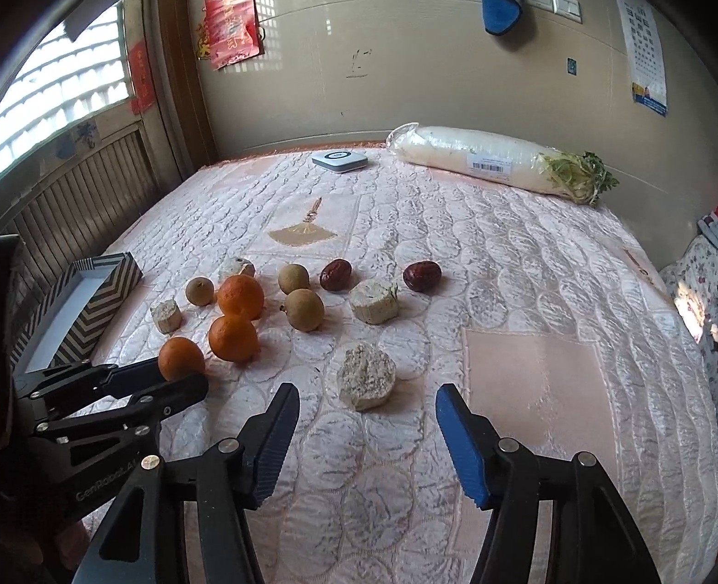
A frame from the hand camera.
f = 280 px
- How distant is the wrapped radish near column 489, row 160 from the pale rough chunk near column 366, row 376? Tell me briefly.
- It's about 324 millimetres.
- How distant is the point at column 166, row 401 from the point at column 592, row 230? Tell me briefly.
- It's about 423 millimetres.
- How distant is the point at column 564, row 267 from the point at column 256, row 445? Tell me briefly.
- It's about 265 millimetres.
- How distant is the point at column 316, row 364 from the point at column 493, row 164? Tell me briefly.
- It's about 327 millimetres.
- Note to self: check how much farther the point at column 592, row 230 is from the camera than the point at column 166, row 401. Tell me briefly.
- 135 millimetres more distance.
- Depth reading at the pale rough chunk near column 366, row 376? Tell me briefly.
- The depth is 135 millimetres.
